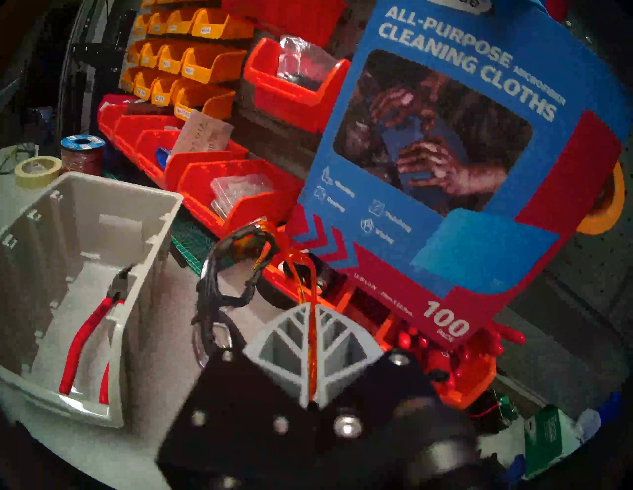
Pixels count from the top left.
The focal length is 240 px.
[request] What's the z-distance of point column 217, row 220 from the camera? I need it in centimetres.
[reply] Point column 217, row 220 sits about 28.3 centimetres away.
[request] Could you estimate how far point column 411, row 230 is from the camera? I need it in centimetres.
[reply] Looks like 16.7 centimetres.
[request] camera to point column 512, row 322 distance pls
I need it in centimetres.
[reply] That's 27.9 centimetres.
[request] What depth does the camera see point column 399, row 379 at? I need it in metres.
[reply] Somewhere near 0.063 metres.
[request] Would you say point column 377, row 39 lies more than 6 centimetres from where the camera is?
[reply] yes
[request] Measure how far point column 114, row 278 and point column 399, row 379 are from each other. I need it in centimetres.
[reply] It comes to 36.7 centimetres.
